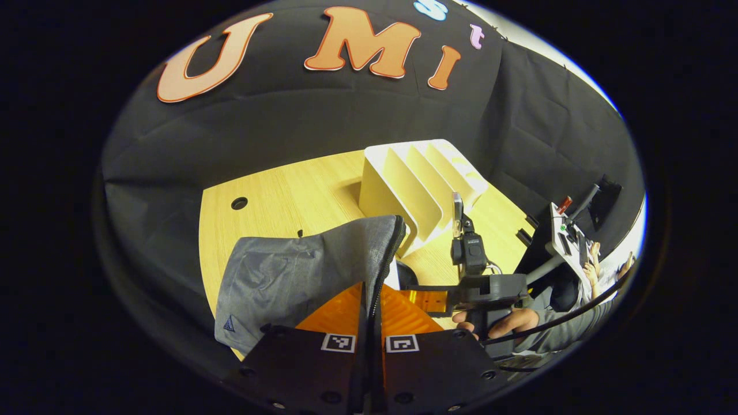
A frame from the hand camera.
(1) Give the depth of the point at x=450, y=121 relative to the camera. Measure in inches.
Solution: Around 34.0 inches.
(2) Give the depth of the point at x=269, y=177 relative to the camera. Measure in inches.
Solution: Around 22.5 inches.
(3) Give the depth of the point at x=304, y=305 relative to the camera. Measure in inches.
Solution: Around 11.0 inches.
